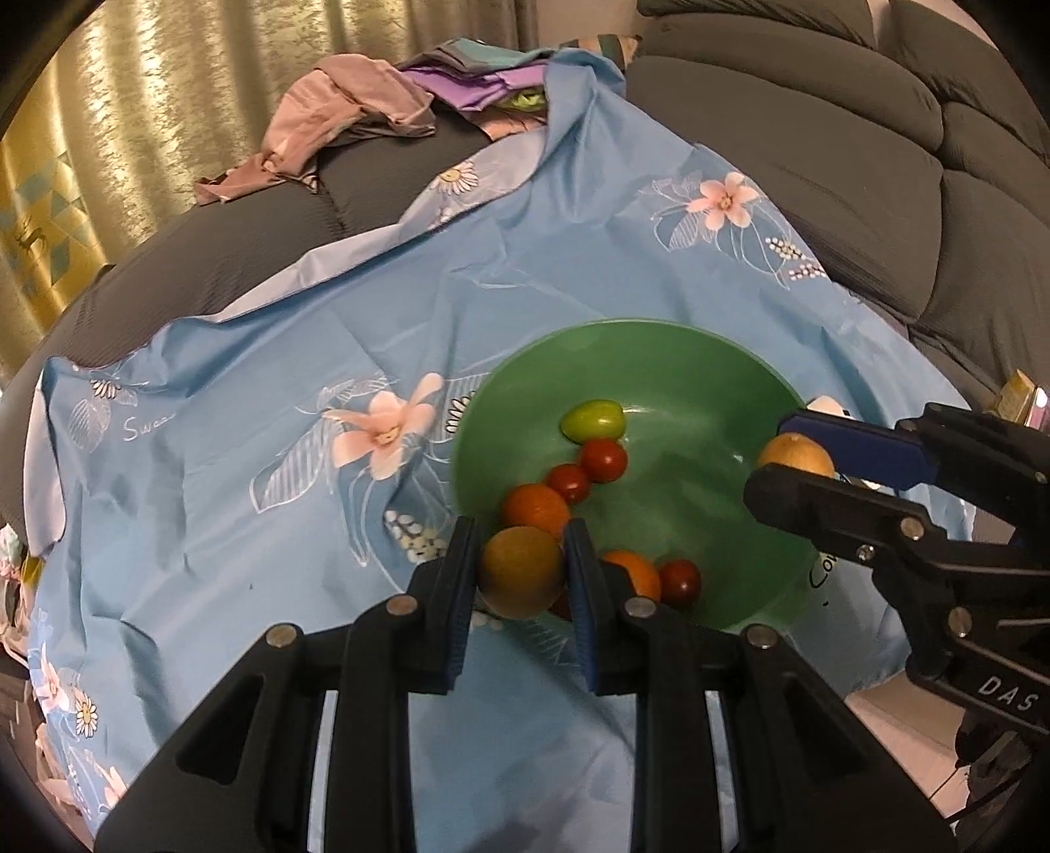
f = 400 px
Input: In this image, which is closer: the dark red tomato located at <603, 457> or the cloth located at <312, 113>?
A. the cloth
B. the dark red tomato
Output: B.
Input: Would the dark red tomato located at <603, 457> go between two walls 2 inches apart?
A. No
B. Yes
Output: B.
Input: Estimate the camera's range to the green bowl located at <701, 404>.
A. 2 inches
B. 1 inch
C. 5 inches
D. 11 inches
Output: D.
